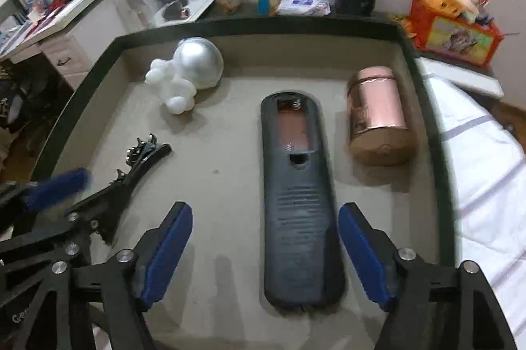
Prompt: Is the breadth of the long dark remote-like case near (301, 209) smaller than 2 cm?
Options: Yes | No
Response: No

Prompt: Is it the long dark remote-like case near (301, 209) or the red toy box near (453, 25) that's closer to the camera?
Options: the red toy box | the long dark remote-like case
Response: the long dark remote-like case

Prompt: Tell me which of the white desk near (69, 21) and the rose-gold tin near (381, 117) is more distant from the lens.
Options: the rose-gold tin | the white desk
Response: the white desk

Prompt: How do the wipes pack near (303, 5) and the dark-rimmed grey tray near (229, 189) compare, which is closer to the camera?
Options: the wipes pack | the dark-rimmed grey tray
Response: the dark-rimmed grey tray

